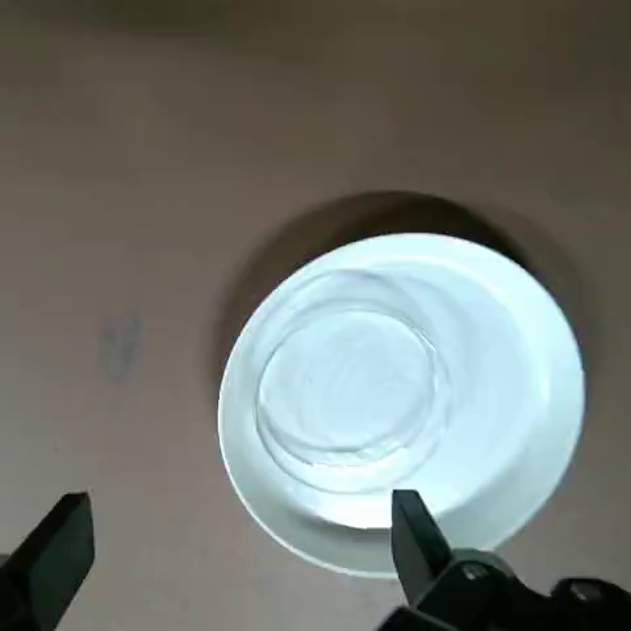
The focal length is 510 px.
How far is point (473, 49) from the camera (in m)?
0.238
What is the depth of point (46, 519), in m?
0.122
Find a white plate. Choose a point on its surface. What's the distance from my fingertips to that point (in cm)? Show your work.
Where the fingertips would meet: at (245, 496), depth: about 15.6 cm
White plate: at (410, 362), depth: about 26.9 cm
Ahead = object depth - fingertip depth = 26.9 - 15.6 = 11.3 cm
Right of the fingertips: about 8.1 cm
Down from the fingertips: about -3.1 cm
Total distance = sqrt(ahead^2 + right^2 + down^2) = sqrt(11.3^2 + 8.1^2 + (-3.1)^2) = 14.2 cm
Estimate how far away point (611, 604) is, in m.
0.085
